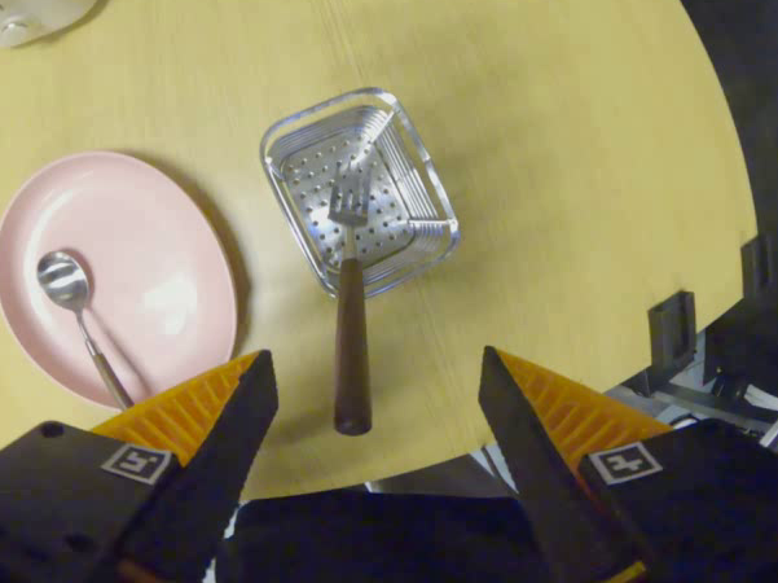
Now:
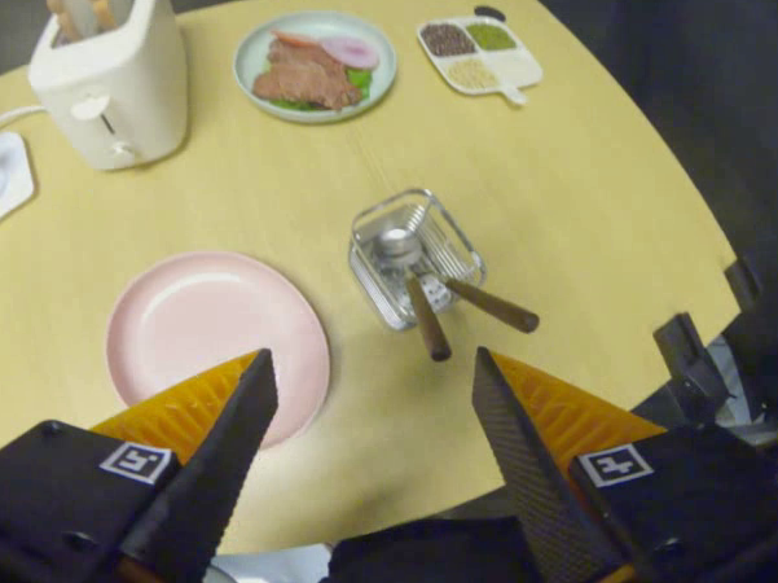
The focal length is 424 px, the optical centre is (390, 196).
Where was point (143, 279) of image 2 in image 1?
[28, 187]
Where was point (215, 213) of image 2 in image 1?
[122, 95]
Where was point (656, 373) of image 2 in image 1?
[638, 356]
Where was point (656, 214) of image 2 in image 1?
[688, 156]
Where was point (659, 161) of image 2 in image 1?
[703, 92]
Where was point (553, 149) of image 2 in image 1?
[582, 48]
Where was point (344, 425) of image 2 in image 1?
hidden
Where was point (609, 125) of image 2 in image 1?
[654, 34]
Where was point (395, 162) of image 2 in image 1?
[367, 34]
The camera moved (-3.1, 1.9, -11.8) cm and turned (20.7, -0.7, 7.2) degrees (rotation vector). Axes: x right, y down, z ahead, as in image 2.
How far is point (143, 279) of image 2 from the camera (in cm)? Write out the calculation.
Same point in image 1: (28, 187)
Lens distortion: too large to triangulate
Estimated depth ≈ 32.5 cm
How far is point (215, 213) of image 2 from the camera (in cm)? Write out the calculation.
Same point in image 1: (122, 95)
Lens distortion: too large to triangulate
Estimated depth ≈ 40.2 cm
